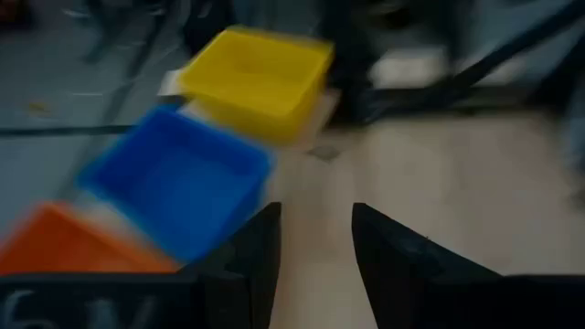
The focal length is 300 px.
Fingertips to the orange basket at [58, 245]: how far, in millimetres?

Approximately 328 mm.

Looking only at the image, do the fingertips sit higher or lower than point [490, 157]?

In the image, the fingertips appear lower than point [490, 157].

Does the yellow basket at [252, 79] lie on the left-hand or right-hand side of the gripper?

The answer is left.

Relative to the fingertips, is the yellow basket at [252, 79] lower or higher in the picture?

The yellow basket at [252, 79] is higher in the picture.

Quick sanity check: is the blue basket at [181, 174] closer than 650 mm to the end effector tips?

Yes.

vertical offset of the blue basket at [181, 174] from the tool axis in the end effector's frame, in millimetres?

In the gripper frame, the vertical correction needed to align with the blue basket at [181, 174] is 66 mm down.

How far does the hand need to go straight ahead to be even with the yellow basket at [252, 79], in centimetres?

Approx. 33.0 cm.

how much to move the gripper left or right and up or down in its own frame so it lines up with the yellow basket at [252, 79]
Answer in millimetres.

Move the gripper 69 mm left and 31 mm up.

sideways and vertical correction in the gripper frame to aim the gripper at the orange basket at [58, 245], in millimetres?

Aligning the claw with the orange basket at [58, 245] in the tool frame takes 257 mm left and 125 mm down.

